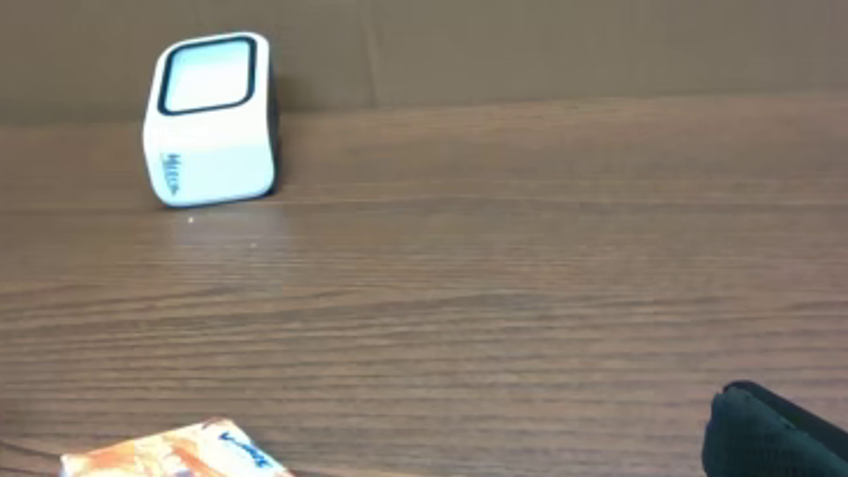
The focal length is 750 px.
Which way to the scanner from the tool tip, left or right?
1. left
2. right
1.
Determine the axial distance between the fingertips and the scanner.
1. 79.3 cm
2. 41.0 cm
2.
